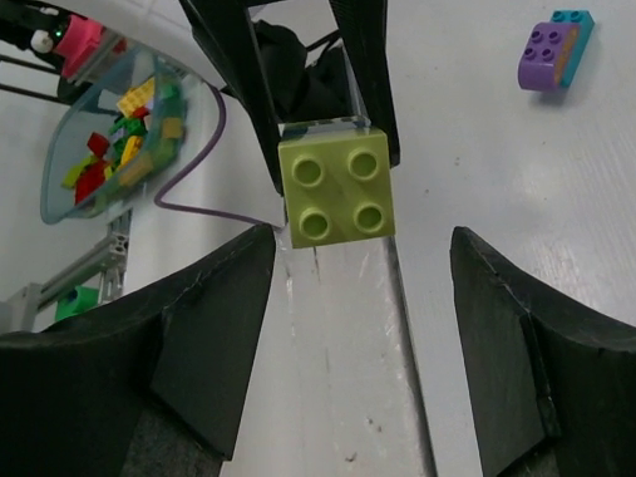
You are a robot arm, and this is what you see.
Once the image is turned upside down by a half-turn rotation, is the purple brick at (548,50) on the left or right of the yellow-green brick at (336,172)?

left

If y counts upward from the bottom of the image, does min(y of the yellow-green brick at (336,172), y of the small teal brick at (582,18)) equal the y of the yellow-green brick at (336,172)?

yes

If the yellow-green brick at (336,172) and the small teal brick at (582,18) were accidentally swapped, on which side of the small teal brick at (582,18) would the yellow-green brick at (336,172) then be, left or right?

right

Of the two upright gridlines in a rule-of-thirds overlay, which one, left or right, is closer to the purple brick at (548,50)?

right

